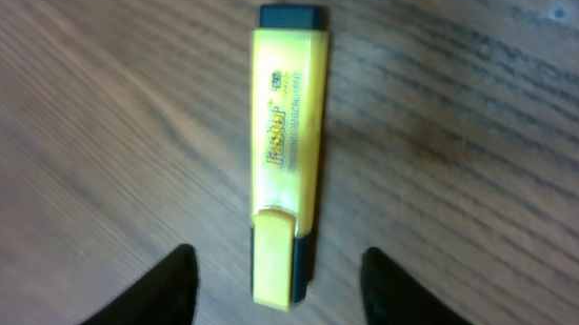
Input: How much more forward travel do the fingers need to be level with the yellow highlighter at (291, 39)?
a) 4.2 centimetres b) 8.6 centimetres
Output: a
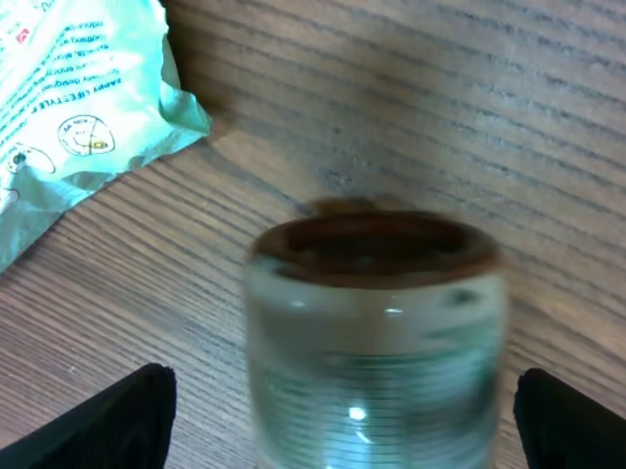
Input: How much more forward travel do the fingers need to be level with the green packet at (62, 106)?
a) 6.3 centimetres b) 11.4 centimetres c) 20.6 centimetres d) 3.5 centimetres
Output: d
